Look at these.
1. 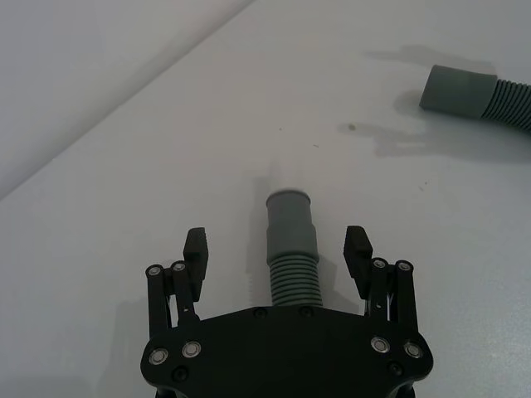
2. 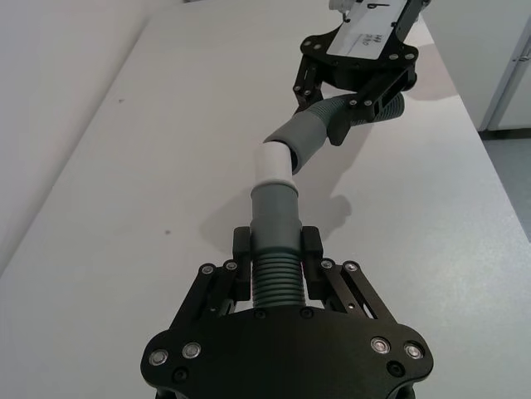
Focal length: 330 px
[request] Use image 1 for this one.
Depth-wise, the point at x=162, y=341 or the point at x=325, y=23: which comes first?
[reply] The point at x=162, y=341 is nearer the lens.
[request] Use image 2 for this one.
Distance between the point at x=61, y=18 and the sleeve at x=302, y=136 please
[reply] About 17.8 in apart.
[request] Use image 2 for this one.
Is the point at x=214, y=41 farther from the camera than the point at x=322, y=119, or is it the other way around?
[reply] I'd go with the point at x=214, y=41.
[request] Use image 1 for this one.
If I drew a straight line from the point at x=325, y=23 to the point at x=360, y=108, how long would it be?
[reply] It's about 4.7 in.
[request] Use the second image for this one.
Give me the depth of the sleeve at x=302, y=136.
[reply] Approximately 7.2 in.
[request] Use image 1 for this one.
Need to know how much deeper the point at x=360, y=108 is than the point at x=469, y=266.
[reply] I'd say 2.6 in.
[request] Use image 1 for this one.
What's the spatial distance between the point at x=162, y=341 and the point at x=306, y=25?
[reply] The distance is about 11.5 in.
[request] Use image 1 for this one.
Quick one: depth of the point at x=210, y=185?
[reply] Close to 7.9 in.
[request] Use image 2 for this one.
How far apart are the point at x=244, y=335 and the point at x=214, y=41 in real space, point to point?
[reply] Just about 25.1 in.
